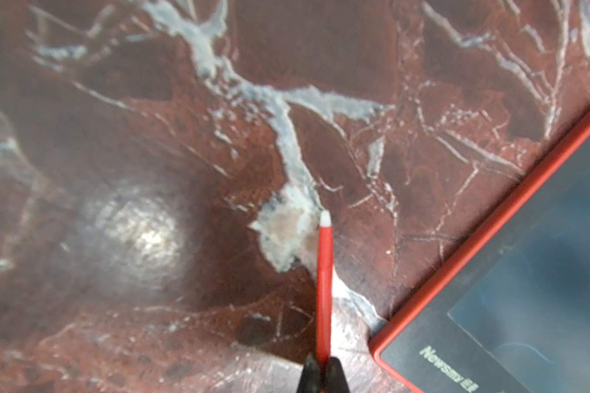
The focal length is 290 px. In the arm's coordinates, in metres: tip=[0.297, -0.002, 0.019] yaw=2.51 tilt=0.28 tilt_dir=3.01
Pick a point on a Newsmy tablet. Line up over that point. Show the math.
Newsmy tablet: at (580, 282)
Spot straight below the gripper: (317, 355)
Offset right in the picture ≈ 0.102 m
Offset up in the picture ≈ 0.015 m
Picture right, in the arm's axes = (cos(yaw), sin(yaw)) = (cos(2.51), sin(2.51)) = (-0.807, 0.590)
Picture up, in the arm's axes = (-sin(yaw), cos(yaw)) = (-0.590, -0.807)
Move = offset right × picture right + offset up × picture up = 0.102 × (-0.807, 0.590) + 0.015 × (-0.590, -0.807) = (-0.091, 0.048) m
New position = tip + move = (0.297, -0.002) + (-0.091, 0.048) = (0.206, 0.046) m
Distance to move = √((-0.091)² + 0.048²) = 0.103 m
Lined up before the move (within 0.02 m)? 0.103 ≥ 0.02, so no
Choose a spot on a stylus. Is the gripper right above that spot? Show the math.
Stylus: at (325, 278)
Spot straight below the gripper: (317, 355)
Offset right in the picture ≈ 0.001 m
Offset up in the picture ≈ 0.033 m
Picture right, in the arm's axes = (cos(yaw), sin(yaw)) = (cos(2.51), sin(2.51)) = (-0.807, 0.590)
Picture up, in the arm's axes = (-sin(yaw), cos(yaw)) = (-0.590, -0.807)
Move = offset right × picture right + offset up × picture up = 0.001 × (-0.807, 0.590) + 0.033 × (-0.590, -0.807) = (-0.020, -0.026) m
New position = tip + move = (0.297, -0.002) + (-0.020, -0.026) = (0.277, -0.028) m
Distance to move = √((-0.020)² + (-0.026)²) = 0.033 m
Lined up (within 0.02 m)? 0.033 ≥ 0.02, so no
